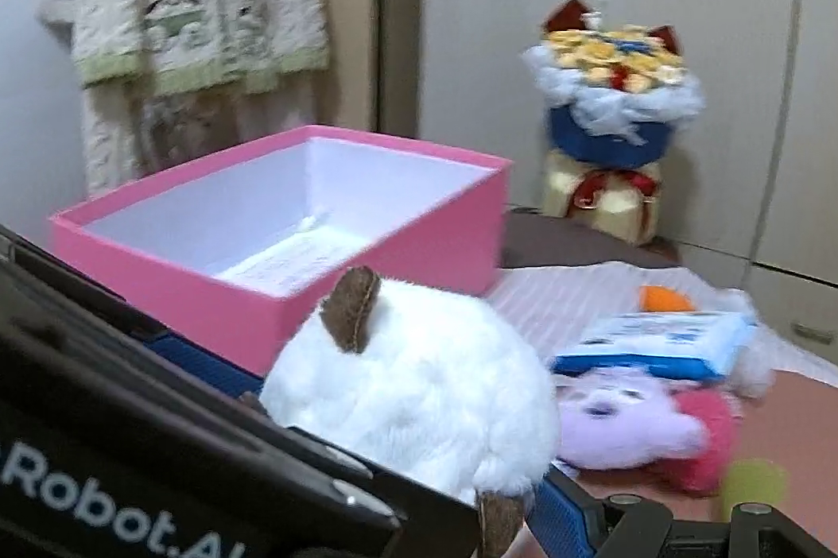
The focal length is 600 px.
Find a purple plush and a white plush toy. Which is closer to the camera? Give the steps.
Purple plush: pixel (616, 422), depth ≈ 28.5 cm
White plush toy: pixel (417, 390), depth ≈ 11.6 cm
Depths: 11.6 < 28.5
Answer: white plush toy
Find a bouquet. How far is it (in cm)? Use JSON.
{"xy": [616, 96], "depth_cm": 71.6}
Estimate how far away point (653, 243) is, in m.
0.954
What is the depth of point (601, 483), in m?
0.308
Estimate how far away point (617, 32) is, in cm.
75.5
